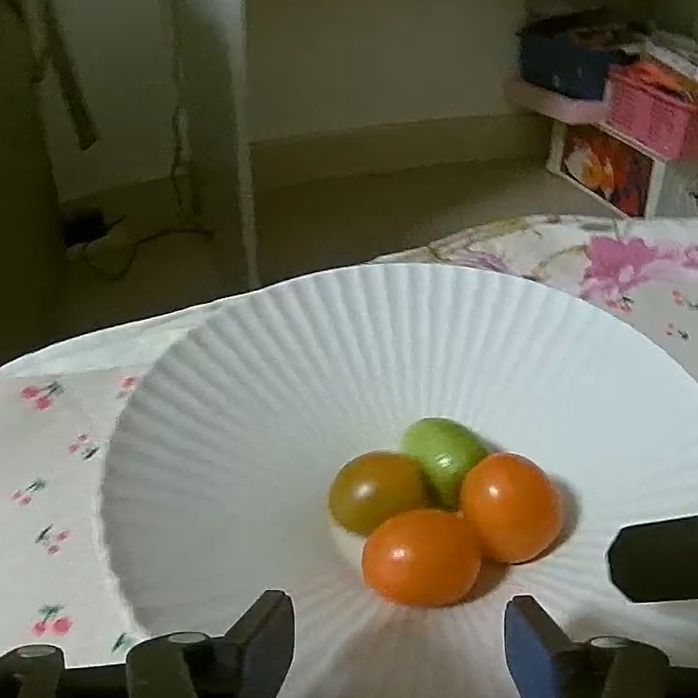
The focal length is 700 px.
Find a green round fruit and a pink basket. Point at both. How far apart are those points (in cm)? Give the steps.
Green round fruit: at (443, 445), depth: about 23.7 cm
Pink basket: at (680, 130), depth: about 97.6 cm
Difference in the image plane: about 68.2 cm
Depth difference = 97.6 - 23.7 = 73.9 cm
Total distance = sqrt(difference in the image plane^2 + depth difference^2) = sqrt(68.2^2 + 73.9^2) = 100.6 cm
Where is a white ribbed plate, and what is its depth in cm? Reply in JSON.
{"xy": [230, 441], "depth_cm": 23.9}
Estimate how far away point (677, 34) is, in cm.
104.5
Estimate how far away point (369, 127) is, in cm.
119.3
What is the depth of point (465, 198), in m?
1.201
